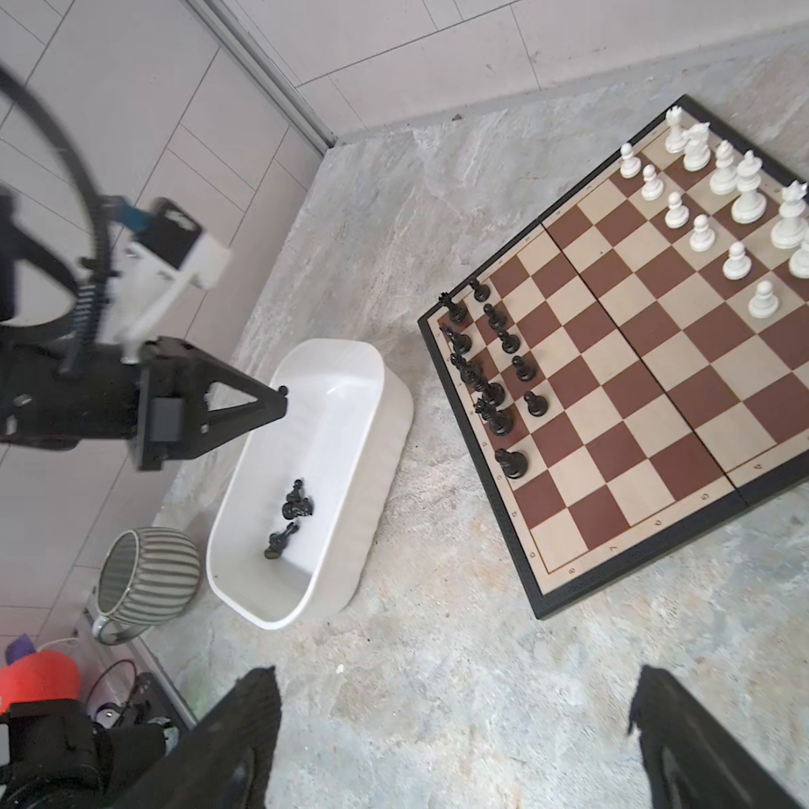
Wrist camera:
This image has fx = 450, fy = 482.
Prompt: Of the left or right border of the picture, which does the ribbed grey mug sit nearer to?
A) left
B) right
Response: A

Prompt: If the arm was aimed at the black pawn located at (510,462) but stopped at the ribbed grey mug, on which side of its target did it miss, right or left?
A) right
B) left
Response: B

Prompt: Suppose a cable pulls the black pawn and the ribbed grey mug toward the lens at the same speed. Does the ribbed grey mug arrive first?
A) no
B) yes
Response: A

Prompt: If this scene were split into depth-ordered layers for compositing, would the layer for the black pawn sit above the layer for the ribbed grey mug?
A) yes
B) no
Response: A

